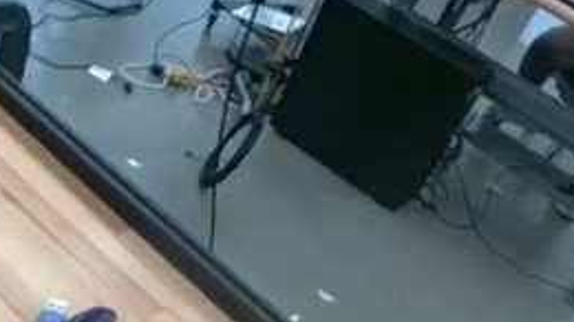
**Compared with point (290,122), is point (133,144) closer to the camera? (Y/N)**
Y

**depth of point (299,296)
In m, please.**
About 2.0 meters from the camera.

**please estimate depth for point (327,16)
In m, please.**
It's roughly 2.6 meters from the lens.

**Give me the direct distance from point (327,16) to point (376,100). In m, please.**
Looks like 0.3 meters.

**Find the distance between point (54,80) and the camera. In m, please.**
I'd estimate 2.5 meters.

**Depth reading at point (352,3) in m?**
I'd estimate 2.6 meters.

